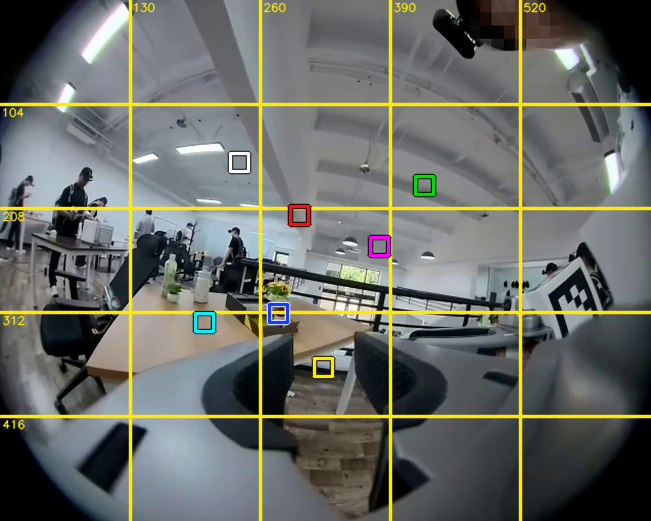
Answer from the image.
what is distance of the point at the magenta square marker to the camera About 20.5 feet.
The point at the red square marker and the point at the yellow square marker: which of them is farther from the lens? The point at the red square marker sits farther back.
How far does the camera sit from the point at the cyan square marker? 1.7 feet.
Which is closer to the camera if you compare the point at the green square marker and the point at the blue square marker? The point at the blue square marker.
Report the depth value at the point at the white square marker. About 11.7 feet from the camera.
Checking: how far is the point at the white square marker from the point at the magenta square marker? I'd say 19.0 feet.
